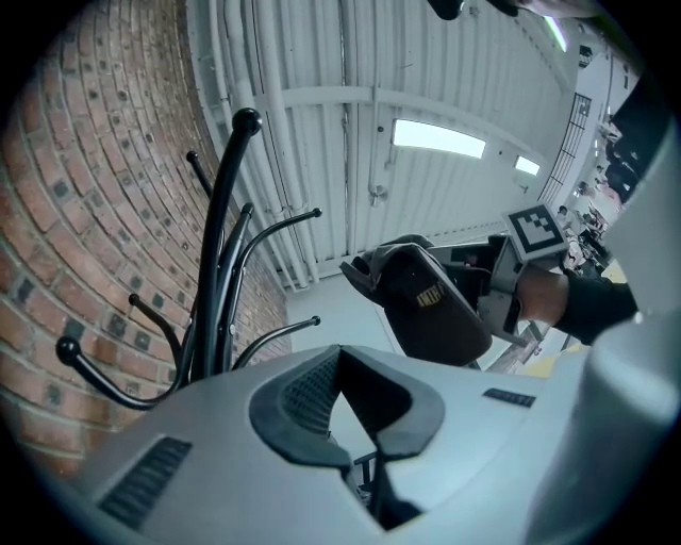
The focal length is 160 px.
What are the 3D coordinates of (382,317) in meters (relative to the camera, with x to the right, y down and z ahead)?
(0.504, 0.563, 1.857)

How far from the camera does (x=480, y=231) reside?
279.5 centimetres

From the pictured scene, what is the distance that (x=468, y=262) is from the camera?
0.17m

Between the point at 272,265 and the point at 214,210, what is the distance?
161.0cm

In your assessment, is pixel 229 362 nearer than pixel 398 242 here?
Yes

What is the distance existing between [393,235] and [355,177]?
1.13 metres

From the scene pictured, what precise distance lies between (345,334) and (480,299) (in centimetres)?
171.8

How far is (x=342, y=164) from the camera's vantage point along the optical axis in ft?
4.44

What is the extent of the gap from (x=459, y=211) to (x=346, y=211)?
2034mm

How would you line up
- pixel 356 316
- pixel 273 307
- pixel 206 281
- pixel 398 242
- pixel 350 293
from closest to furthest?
pixel 206 281 < pixel 398 242 < pixel 273 307 < pixel 356 316 < pixel 350 293

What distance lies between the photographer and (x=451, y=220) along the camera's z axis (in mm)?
2415

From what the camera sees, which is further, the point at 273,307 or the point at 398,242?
the point at 273,307

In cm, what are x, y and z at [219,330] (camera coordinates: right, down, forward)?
(-13.0, 6.4, 14.4)

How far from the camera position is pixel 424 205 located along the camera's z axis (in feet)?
6.59

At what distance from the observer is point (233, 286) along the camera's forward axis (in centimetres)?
19.0

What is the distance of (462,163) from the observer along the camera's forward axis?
1.57 meters

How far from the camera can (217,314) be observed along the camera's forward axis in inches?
5.91

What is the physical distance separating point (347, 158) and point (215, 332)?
1.64m

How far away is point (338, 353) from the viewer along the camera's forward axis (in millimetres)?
98

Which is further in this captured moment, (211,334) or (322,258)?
(322,258)

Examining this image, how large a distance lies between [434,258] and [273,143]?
46.16 inches

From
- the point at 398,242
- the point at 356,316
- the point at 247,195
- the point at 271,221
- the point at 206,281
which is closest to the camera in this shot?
the point at 206,281

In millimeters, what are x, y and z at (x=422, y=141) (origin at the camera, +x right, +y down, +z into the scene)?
(642, -1016, 968)
